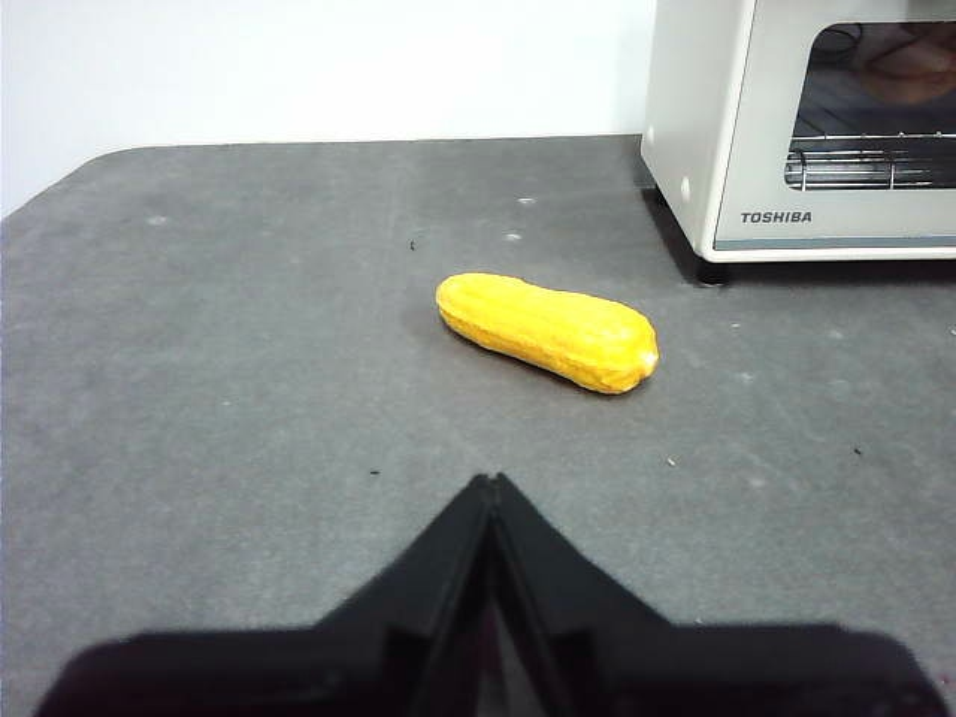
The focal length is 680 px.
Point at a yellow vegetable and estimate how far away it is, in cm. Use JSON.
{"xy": [595, 342], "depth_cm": 32.7}
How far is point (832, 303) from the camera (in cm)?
41.8
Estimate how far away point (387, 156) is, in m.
0.689
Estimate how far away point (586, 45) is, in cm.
69.1
